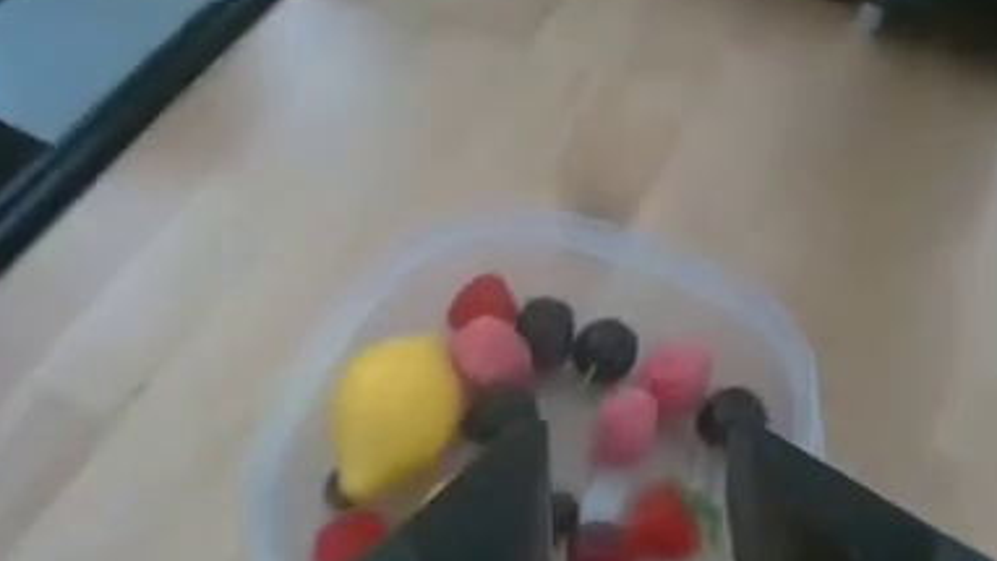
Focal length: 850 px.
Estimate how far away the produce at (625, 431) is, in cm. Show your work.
Real size ≈ 2.8 cm
Opposite edges: (622, 467), (630, 389)
Size in pixels = √((630 − 622)² + (467 − 389)²) = 78 px
Depth = focal length × real size / size in pixels = 850 × 2.8 / 78 = 30.5 cm
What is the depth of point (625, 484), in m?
0.304
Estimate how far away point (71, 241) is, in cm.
37.3
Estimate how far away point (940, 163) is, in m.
0.402
